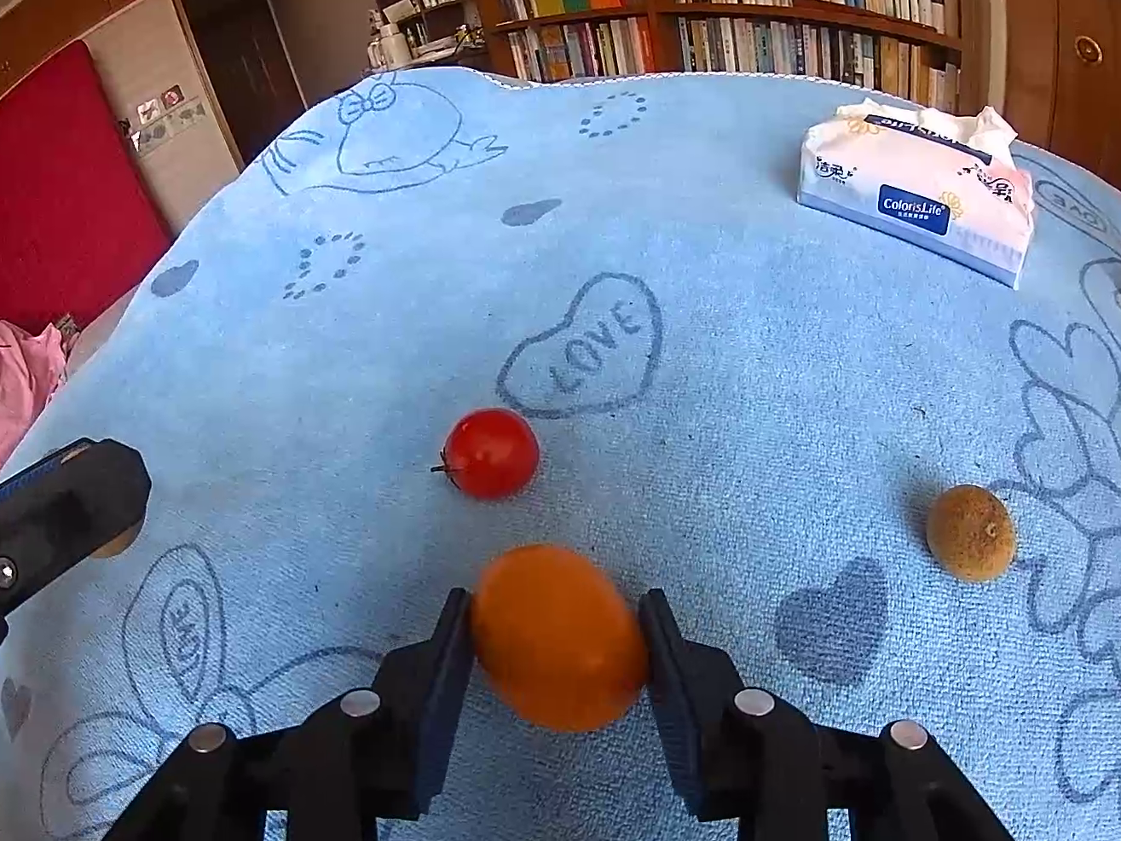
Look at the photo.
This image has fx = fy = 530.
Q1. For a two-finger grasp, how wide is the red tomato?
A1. about 29 millimetres

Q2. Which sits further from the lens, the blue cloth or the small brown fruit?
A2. the blue cloth

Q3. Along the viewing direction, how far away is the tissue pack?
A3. about 173 millimetres

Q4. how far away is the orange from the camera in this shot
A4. about 101 millimetres

